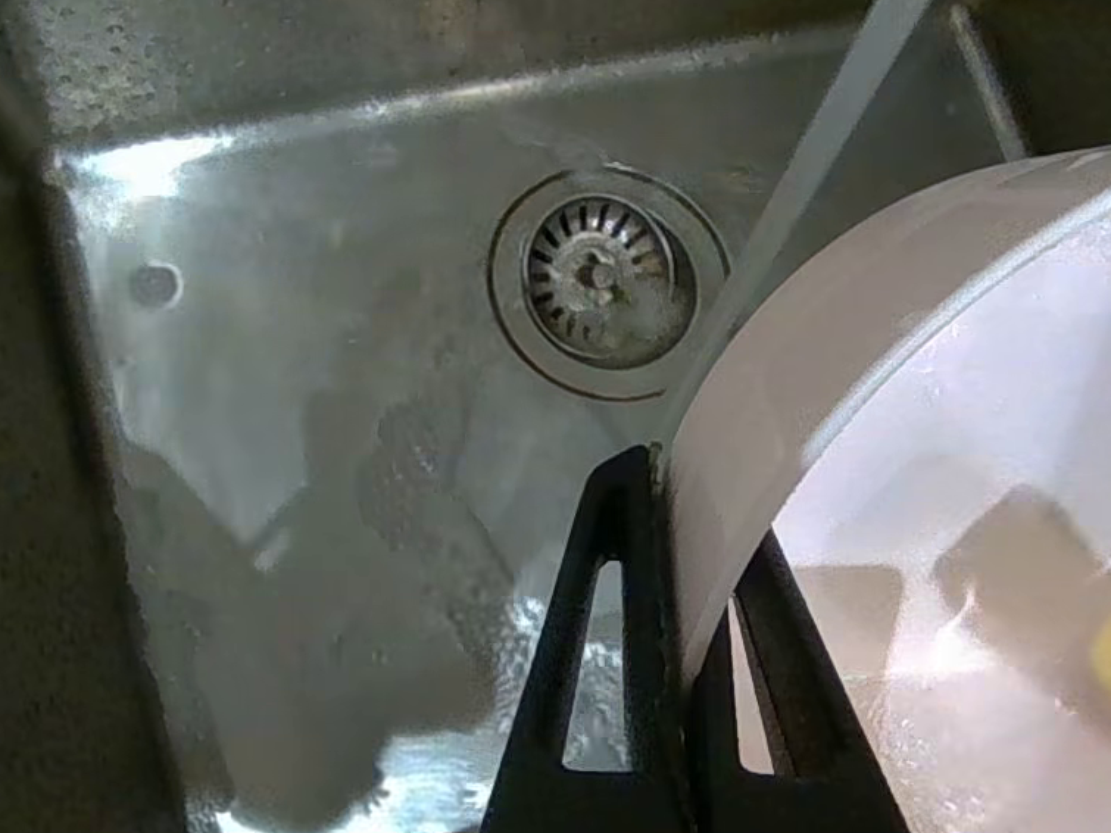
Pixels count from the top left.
the drain near x=602, y=258 width, estimated - 9.8 cm
